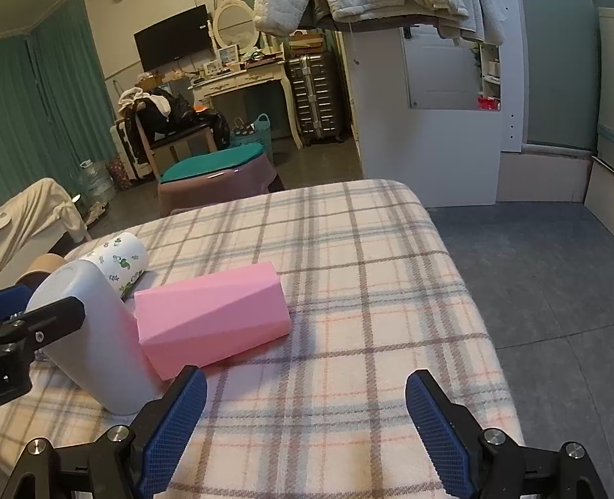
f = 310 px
1. What is the direct line distance between pixel (516, 476) and pixel (456, 332)?
1) 7.3cm
2) 15.0cm
2
2. I'd like to know which is nearer the camera: pixel (92, 108) or pixel (399, 311).
1) pixel (399, 311)
2) pixel (92, 108)
1
3. What depth does the camera see pixel (460, 196) at?
1) 553.9cm
2) 263.1cm
3) 124.9cm
3
4. How far is pixel (372, 218) from pixel (485, 175)?
1) 114.5cm
2) 81.0cm
1
5. Could you estimate how far pixel (516, 476) is from the camera?
1) 2.7cm
2) 4.6cm
2
6. Pixel (372, 218) closer than pixel (485, 175)?
1) No
2) Yes
2
7. i need the depth for pixel (456, 332)
1) 18.8cm
2) 8.7cm
3) 1.8cm
4) 4.0cm
1
8. Q: distance between pixel (92, 108) and pixel (399, 311)?
1) 797.2cm
2) 371.6cm
3) 544.3cm
2
